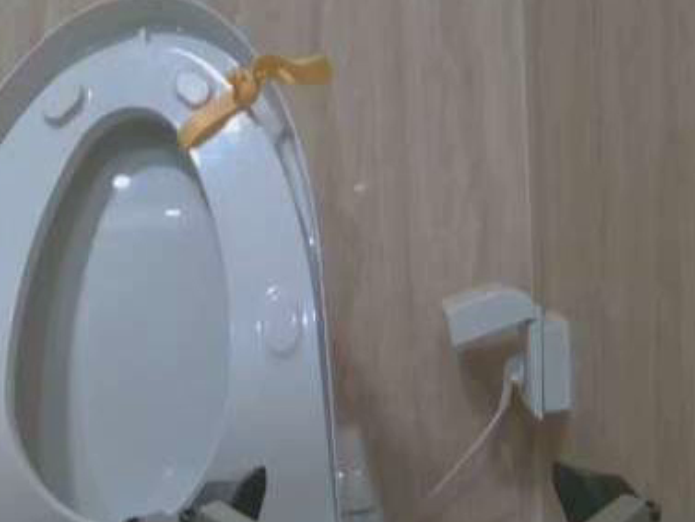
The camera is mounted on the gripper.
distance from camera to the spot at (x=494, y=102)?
about 87.3 centimeters

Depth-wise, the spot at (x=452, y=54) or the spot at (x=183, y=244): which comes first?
the spot at (x=183, y=244)

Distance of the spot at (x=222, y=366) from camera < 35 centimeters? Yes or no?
no

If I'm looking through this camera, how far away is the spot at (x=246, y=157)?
about 55.3 centimeters

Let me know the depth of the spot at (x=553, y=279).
about 77.9 centimeters

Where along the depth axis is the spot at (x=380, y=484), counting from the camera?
about 85.5 centimeters

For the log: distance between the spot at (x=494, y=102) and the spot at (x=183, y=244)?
about 50.4 centimeters

